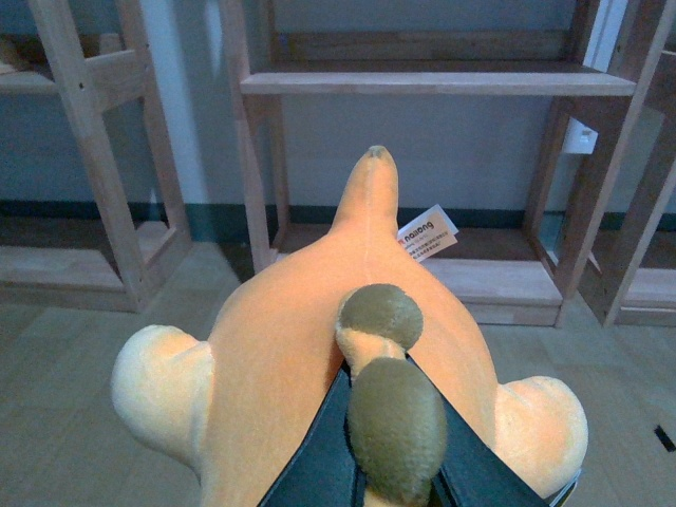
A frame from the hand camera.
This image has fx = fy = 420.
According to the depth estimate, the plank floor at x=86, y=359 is 81 cm from the camera.
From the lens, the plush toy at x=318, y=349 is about 11 cm away.
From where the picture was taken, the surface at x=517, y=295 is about 89 cm away.
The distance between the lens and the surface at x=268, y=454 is 10 cm.
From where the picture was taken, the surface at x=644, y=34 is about 64 cm away.
